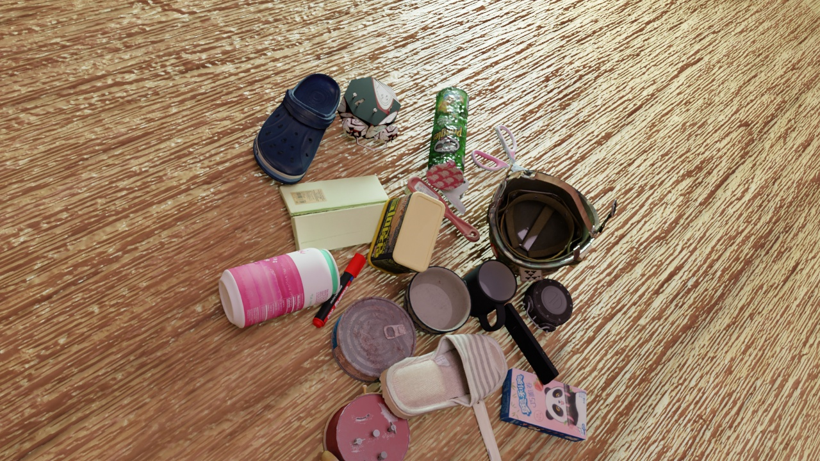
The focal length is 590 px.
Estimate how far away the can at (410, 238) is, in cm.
98.3
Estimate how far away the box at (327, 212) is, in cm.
101.3
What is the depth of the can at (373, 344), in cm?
93.4
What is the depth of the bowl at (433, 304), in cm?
99.3
